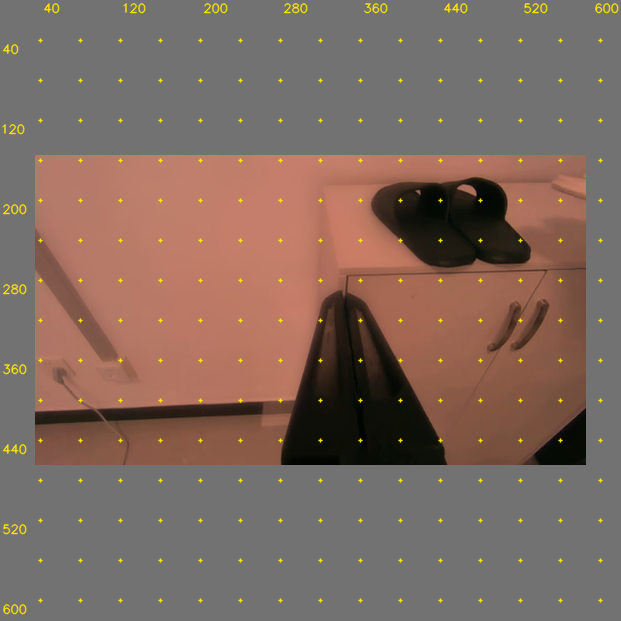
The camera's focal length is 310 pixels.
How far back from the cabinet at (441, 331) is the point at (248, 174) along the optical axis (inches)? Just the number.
4
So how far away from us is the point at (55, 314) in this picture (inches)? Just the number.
24
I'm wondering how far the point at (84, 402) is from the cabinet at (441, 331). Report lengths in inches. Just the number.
35
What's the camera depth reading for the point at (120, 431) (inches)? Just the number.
33
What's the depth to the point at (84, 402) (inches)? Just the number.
31
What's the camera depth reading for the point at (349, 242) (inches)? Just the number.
13
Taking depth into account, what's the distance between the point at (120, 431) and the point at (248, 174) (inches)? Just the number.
30
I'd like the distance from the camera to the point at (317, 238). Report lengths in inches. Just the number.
21
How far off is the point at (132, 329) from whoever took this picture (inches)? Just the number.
26
